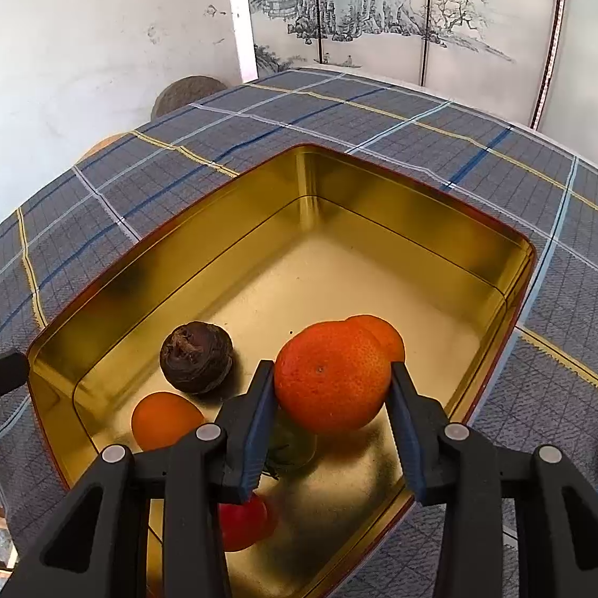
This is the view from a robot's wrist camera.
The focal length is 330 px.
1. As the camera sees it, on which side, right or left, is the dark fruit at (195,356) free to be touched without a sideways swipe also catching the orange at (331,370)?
left
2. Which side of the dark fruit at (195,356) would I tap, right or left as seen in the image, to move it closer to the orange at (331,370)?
left
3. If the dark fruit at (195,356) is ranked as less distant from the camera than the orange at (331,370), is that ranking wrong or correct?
wrong
